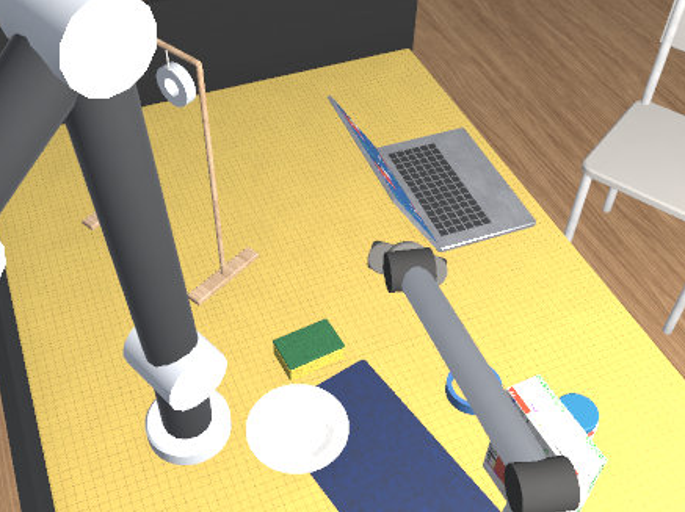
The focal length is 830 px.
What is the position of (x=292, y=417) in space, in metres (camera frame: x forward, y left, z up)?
(1.352, 0.082, -0.263)

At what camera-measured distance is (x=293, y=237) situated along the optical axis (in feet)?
5.369

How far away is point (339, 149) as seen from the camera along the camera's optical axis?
5.978ft

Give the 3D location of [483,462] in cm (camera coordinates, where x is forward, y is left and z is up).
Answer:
(129.7, -22.1, -32.4)

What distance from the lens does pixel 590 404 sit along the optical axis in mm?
1210

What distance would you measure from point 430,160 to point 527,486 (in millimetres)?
1077

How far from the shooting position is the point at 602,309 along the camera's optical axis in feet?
5.024

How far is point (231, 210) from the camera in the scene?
5.521 ft

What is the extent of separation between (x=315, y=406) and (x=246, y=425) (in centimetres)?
11.7

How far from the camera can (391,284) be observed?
1.045 meters

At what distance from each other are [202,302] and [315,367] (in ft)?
0.840

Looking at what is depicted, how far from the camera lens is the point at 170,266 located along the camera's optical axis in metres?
1.011

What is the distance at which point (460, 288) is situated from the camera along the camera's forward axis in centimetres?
155.6

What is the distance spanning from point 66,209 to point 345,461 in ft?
2.591

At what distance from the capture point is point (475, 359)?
924 mm

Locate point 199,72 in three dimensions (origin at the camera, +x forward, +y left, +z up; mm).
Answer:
(1220, 209, 269)
